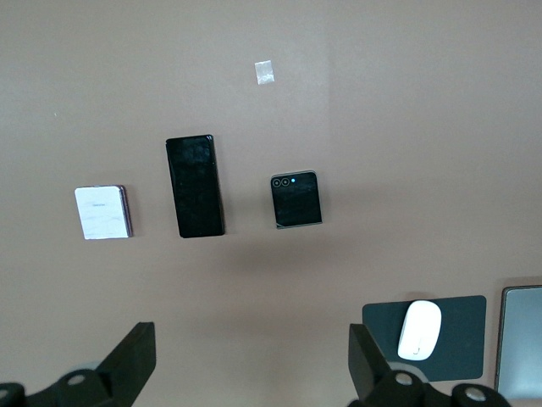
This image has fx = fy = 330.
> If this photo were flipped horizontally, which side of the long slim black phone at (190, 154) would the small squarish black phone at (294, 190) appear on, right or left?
Left.
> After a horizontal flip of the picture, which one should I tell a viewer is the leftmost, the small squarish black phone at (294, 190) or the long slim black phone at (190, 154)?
The small squarish black phone.
